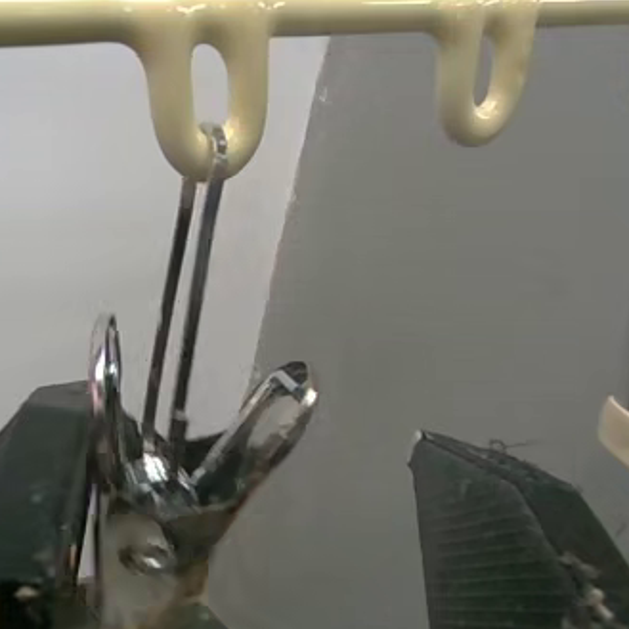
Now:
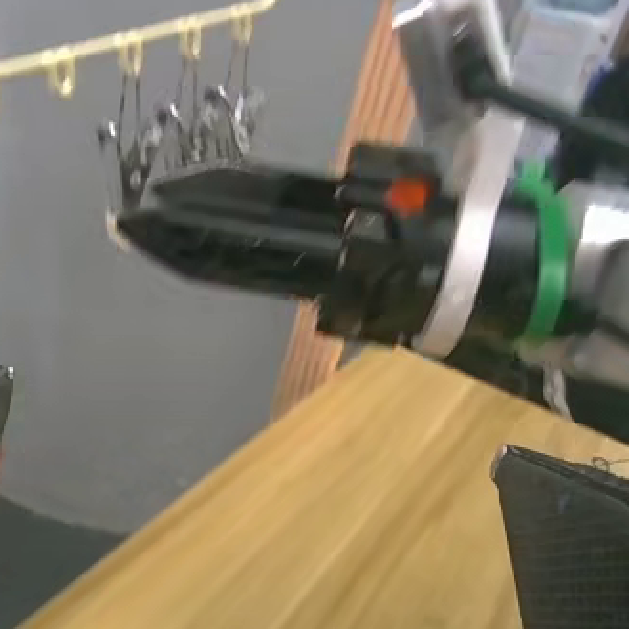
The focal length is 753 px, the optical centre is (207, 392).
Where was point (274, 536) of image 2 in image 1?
out of view
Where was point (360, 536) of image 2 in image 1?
out of view
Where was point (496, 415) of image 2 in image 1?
out of view
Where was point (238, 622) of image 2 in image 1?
out of view
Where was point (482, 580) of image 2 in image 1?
out of view
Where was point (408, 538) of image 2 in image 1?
out of view
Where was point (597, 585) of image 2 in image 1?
on the gripper
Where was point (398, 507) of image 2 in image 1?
out of view
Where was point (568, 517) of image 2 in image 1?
on the gripper
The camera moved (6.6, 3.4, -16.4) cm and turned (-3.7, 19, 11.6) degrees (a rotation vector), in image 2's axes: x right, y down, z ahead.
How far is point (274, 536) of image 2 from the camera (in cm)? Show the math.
Same point in image 1: out of view, so can't triangulate
Depth ≈ 46.2 cm
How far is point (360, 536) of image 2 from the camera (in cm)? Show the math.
Same point in image 1: out of view, so can't triangulate
Depth ≈ 46.1 cm
